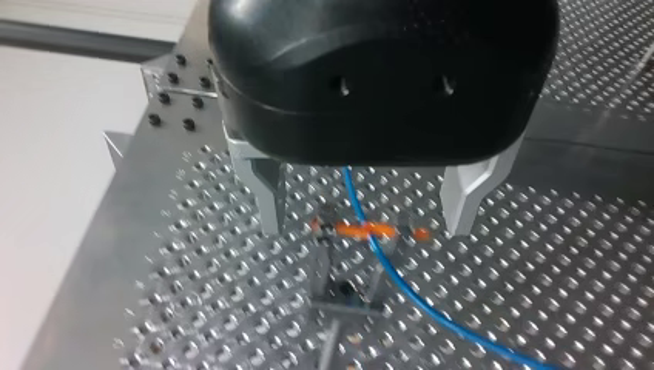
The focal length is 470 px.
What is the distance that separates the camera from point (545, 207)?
39.5 cm

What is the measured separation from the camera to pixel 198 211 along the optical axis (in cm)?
35.3

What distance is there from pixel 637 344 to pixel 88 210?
1.326 feet

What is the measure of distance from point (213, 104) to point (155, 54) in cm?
14.8

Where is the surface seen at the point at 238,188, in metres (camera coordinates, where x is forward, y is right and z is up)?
(0.372, -0.075, 0.008)

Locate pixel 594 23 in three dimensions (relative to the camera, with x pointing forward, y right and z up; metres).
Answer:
(0.620, 0.346, 0.232)

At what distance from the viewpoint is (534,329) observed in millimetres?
320

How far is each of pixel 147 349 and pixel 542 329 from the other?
0.843 ft

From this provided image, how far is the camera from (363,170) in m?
0.401

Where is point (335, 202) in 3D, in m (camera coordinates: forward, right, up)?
(0.373, 0.003, -0.003)

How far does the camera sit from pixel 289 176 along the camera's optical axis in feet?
1.266

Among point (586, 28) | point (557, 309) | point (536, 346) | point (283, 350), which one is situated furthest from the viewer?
point (586, 28)

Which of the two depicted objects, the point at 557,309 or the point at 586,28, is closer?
the point at 557,309

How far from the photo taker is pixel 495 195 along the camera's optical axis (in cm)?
40.0

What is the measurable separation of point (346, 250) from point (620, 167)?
0.935ft

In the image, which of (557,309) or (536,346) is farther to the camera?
(557,309)

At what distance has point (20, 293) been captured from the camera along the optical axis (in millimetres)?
299

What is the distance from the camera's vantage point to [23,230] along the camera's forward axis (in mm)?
333

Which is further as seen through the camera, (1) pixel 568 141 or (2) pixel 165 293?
(1) pixel 568 141

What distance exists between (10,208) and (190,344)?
0.178 meters

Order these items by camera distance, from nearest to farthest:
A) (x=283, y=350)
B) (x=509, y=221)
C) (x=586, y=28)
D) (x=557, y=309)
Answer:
(x=283, y=350), (x=557, y=309), (x=509, y=221), (x=586, y=28)

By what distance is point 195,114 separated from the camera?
0.421m

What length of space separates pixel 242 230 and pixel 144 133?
0.133m
